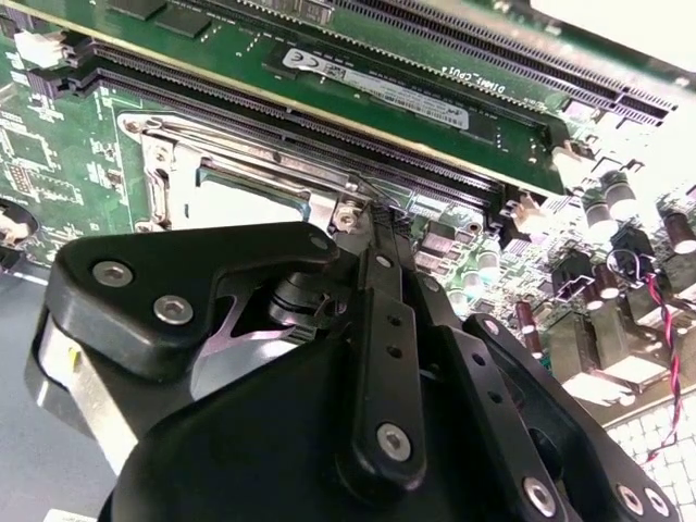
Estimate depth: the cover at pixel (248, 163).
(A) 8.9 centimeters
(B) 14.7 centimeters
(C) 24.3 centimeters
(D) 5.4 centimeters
(B) 14.7 centimeters

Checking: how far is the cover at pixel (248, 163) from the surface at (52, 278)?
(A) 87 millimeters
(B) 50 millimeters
(A) 87 millimeters

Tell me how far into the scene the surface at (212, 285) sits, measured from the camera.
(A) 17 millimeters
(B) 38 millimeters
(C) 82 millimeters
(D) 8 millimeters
(C) 82 millimeters

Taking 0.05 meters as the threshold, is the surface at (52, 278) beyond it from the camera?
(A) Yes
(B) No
(A) Yes

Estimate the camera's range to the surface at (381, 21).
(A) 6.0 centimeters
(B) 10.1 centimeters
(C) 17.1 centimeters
(B) 10.1 centimeters

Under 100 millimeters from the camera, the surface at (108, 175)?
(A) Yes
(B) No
(B) No

